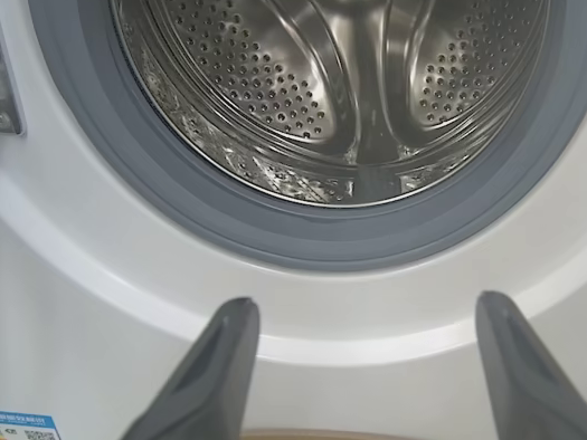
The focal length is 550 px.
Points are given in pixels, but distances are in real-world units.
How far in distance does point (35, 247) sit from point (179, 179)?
10.2cm

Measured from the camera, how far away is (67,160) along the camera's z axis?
0.361 meters

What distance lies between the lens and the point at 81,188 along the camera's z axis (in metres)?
0.371

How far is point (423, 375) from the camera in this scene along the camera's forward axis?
0.409 meters

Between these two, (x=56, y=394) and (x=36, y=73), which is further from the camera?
(x=56, y=394)

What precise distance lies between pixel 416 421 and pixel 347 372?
8.0cm

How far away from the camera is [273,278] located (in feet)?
1.306

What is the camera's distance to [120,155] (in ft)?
1.168

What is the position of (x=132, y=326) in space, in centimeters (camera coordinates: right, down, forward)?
(-11.1, 7.6, 40.9)

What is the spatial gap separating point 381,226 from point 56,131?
0.212m

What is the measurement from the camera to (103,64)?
1.124 feet

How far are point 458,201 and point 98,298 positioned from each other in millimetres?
253

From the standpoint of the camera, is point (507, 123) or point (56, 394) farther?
point (56, 394)

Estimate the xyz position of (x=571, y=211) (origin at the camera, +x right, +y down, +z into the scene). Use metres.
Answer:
(0.184, -0.005, 0.338)

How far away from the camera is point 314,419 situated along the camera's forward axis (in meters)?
0.450

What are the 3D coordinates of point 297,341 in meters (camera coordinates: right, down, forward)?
(0.005, 0.092, 0.422)

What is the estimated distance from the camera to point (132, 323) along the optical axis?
0.408m

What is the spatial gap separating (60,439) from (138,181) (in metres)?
0.264

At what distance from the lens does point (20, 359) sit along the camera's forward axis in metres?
0.440

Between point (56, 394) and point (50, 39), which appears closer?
point (50, 39)

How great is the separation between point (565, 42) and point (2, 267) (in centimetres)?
37.9
